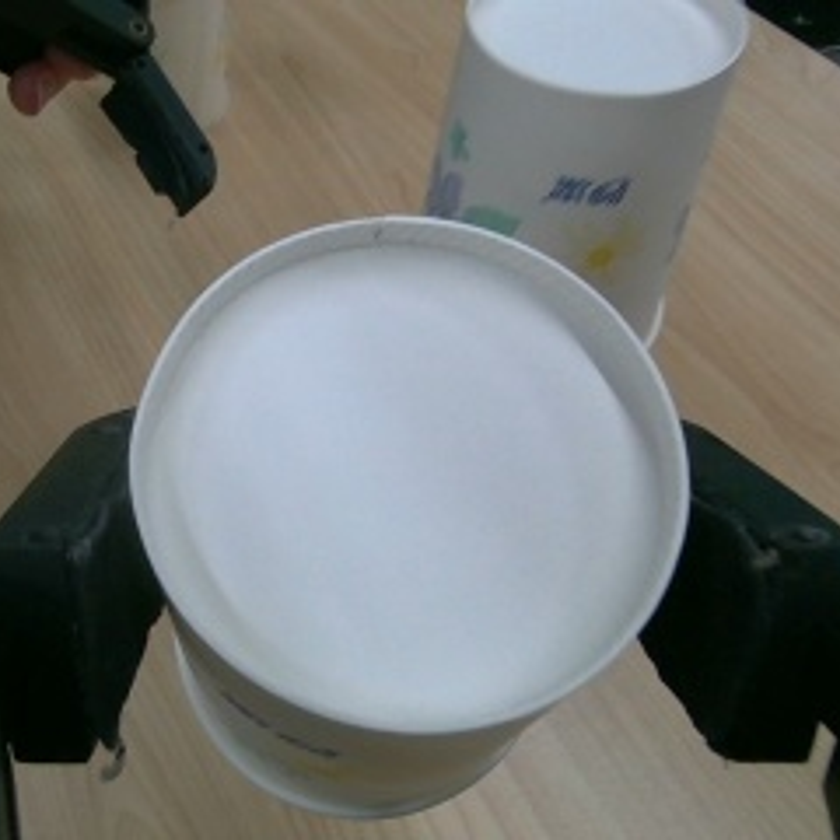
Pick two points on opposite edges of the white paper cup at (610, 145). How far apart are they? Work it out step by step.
True size ≈ 5.4 cm
Edge pixels: (451, 96), (698, 173)
Size in the image = √((698 - 451)² + (173 - 96)²) = 259 px
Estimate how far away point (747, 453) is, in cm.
29.0
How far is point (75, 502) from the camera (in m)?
0.07
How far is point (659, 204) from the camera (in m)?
0.16
